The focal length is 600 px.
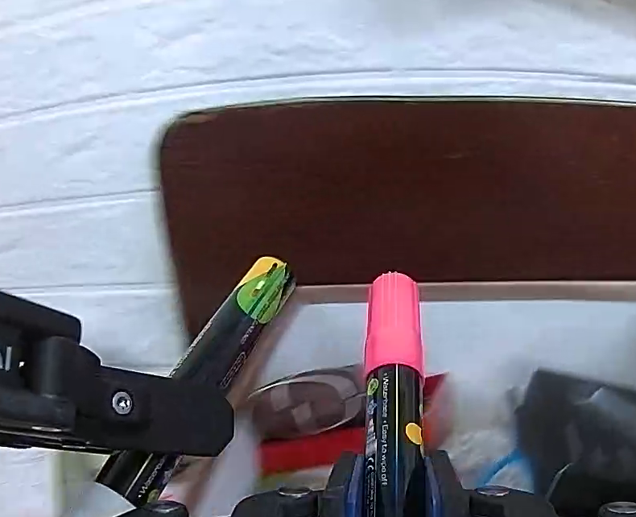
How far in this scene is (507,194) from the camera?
1.253 feet

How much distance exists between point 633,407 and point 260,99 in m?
0.32

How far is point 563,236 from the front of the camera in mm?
383

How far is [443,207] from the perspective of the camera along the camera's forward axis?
0.39 m

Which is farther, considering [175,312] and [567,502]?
[175,312]

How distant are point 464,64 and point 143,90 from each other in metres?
0.23

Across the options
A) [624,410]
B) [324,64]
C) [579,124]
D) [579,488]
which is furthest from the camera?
[324,64]

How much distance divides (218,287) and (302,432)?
0.17 metres

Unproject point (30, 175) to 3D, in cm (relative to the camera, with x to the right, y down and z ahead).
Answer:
(-24.1, -7.4, 46.1)

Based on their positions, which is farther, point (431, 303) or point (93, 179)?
point (93, 179)

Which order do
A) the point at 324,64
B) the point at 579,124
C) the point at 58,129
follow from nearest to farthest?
the point at 579,124, the point at 324,64, the point at 58,129

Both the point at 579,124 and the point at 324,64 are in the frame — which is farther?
the point at 324,64

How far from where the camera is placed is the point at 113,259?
47.3 centimetres

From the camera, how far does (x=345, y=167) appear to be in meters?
0.40

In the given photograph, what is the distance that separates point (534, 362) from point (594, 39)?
234 millimetres

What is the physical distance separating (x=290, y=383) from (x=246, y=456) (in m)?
0.05

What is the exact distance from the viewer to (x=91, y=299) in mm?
489

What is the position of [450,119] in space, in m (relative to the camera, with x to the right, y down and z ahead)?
(0.083, -0.091, 0.375)

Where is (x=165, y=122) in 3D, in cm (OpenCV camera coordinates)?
(-11.4, -10.1, 42.9)

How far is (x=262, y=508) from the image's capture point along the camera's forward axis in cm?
8.9

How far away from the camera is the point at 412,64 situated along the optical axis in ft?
1.27

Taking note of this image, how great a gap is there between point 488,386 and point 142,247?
0.29 m

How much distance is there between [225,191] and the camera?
1.380ft
